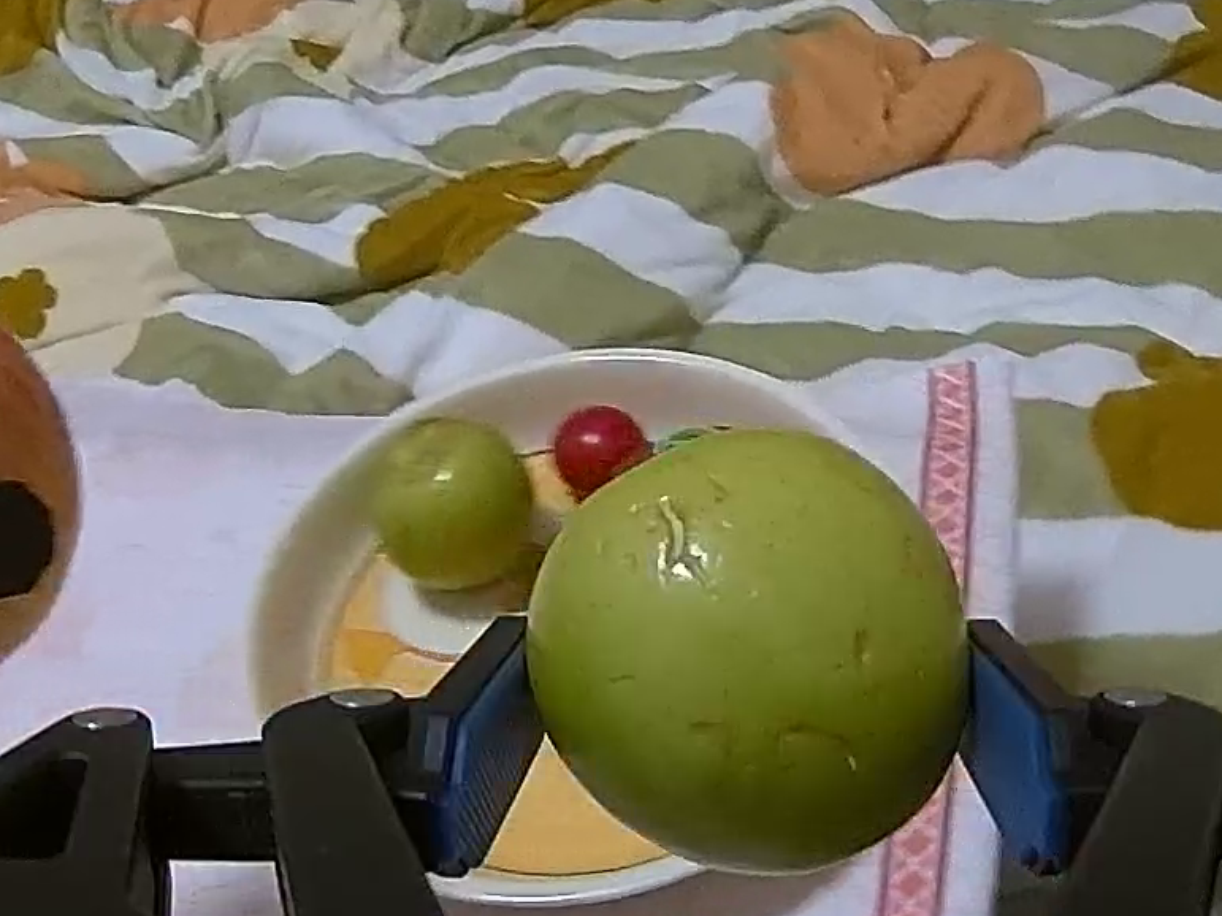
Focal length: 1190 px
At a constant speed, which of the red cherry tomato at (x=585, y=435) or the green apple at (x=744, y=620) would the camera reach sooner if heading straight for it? The green apple.
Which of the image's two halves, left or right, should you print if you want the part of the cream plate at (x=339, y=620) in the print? Left.
